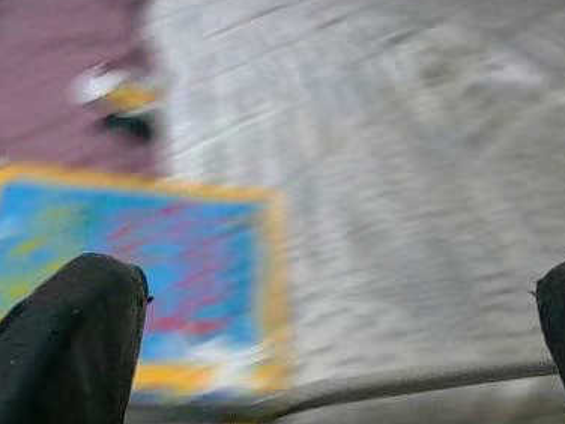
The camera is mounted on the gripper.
Estimate how far from the lens the spot at pixel (169,388) is. Answer in inches. Round it. Write numbers in words.
Eleven inches.
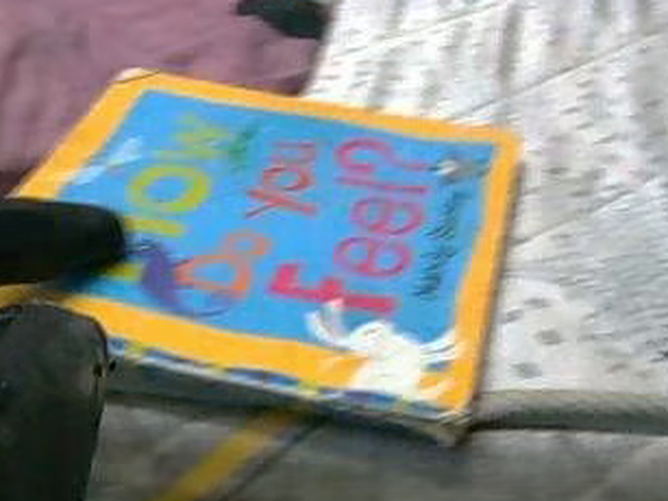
Estimate how far from the lens the spot at pixel (303,144) is. Answer in inches. Round it. Write numbers in words.
Fourteen inches.
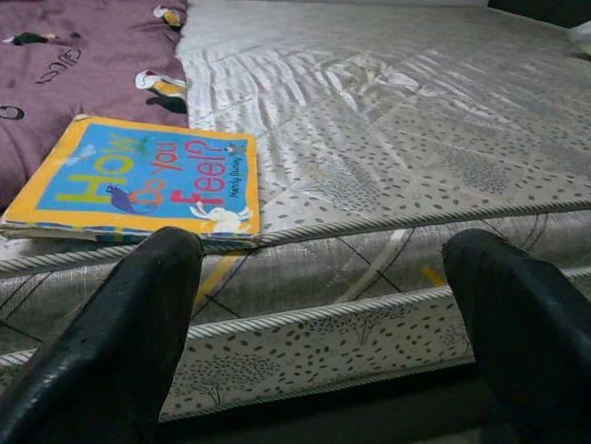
Estimate how far from the lens the spot at pixel (433,144) is. Answer in inches. Round it. Write numbers in words.
Eighteen inches.
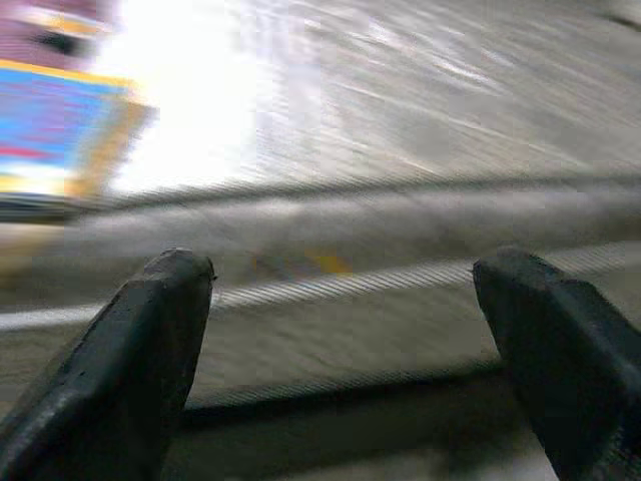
Estimate how far from the lens the spot at pixel (421,220) is. Answer in inches. Round it. Write numbers in words.
Eleven inches.
